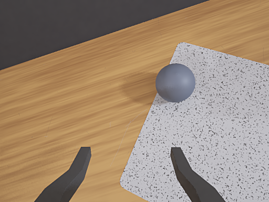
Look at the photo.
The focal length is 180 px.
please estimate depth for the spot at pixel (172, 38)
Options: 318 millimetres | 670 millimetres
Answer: 318 millimetres
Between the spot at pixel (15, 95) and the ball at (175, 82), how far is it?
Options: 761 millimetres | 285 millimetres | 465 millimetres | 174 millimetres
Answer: 285 millimetres
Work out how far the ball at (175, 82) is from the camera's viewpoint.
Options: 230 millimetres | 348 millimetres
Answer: 230 millimetres
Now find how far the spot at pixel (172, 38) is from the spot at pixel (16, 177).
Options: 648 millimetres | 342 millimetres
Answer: 342 millimetres
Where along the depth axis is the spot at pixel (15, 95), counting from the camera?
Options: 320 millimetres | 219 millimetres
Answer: 320 millimetres
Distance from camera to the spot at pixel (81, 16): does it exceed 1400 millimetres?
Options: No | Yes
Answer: No
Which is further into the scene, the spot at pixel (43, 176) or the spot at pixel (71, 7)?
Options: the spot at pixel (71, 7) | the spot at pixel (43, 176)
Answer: the spot at pixel (71, 7)
